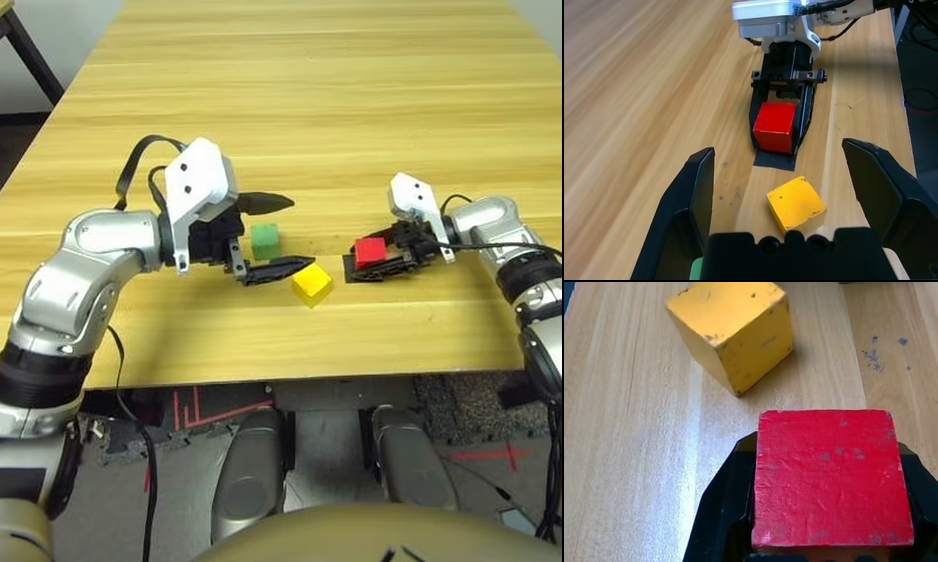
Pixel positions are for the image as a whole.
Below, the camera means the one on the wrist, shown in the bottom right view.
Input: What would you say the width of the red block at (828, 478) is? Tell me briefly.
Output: I'd say 4.1 cm.
